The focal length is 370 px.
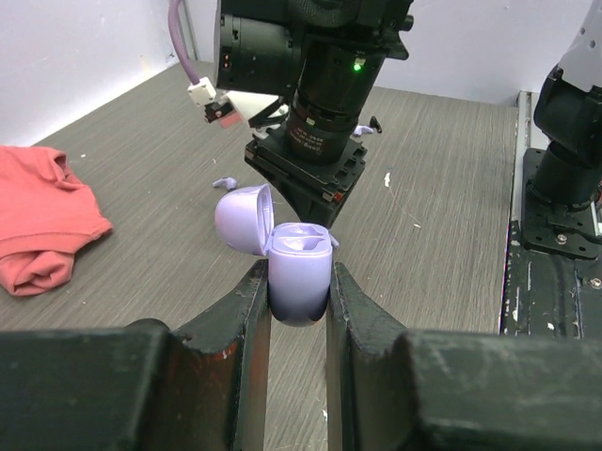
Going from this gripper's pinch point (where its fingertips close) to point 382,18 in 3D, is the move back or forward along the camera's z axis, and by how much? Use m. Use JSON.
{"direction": "forward", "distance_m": 0.079}

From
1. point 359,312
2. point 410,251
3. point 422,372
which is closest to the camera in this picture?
point 422,372

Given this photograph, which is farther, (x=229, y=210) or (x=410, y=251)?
(x=410, y=251)

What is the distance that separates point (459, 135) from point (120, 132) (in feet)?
1.784

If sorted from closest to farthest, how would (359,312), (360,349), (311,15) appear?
(360,349) → (359,312) → (311,15)

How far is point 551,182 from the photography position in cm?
41.3

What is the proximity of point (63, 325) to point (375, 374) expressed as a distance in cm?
38.4

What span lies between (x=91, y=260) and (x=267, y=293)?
0.358 metres

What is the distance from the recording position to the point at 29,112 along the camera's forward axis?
60.2 cm

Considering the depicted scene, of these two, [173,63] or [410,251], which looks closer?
[410,251]

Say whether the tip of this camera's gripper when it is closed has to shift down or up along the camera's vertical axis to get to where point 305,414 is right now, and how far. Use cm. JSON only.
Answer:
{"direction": "down", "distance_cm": 12.7}

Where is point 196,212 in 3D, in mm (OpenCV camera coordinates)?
(-130, -18, 455)

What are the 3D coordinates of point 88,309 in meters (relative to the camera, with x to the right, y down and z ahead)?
(-0.207, 0.081, 0.356)

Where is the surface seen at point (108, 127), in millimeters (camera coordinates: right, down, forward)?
(-328, -170, 622)

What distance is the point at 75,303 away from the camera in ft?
1.188

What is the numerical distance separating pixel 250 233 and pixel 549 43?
2.349 feet

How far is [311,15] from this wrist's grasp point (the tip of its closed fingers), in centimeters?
16.8

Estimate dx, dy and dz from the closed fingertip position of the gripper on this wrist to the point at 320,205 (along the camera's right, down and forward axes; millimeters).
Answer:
(20, -38, 203)

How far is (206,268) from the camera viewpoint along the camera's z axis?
15.33 inches

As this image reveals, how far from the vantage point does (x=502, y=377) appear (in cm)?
3.2

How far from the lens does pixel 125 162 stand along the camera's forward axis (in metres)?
0.543

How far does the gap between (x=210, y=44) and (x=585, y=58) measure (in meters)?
0.756

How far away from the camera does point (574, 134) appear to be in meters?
0.355

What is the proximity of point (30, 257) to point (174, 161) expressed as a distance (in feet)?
0.754

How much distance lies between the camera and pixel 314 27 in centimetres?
23.9

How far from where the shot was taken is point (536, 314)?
333 millimetres

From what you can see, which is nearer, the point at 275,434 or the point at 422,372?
the point at 422,372
